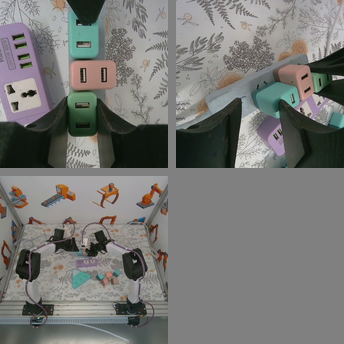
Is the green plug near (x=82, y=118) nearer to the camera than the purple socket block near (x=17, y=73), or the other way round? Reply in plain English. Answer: In the comparison between the purple socket block near (x=17, y=73) and the green plug near (x=82, y=118), the closer to the camera is the green plug.
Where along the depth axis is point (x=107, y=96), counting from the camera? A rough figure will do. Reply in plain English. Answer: In this image, the depth of point (x=107, y=96) is roughly 20 cm.
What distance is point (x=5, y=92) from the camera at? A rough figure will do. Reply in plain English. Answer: Seen from the camera, point (x=5, y=92) lies at a depth of 15 cm.
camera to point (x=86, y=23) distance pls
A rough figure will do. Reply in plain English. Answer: The estimated depth of point (x=86, y=23) from the camera is 11 cm.
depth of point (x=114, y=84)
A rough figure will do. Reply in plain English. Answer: The camera depth at point (x=114, y=84) is 12 cm.
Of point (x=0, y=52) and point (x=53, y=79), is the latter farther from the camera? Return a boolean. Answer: true
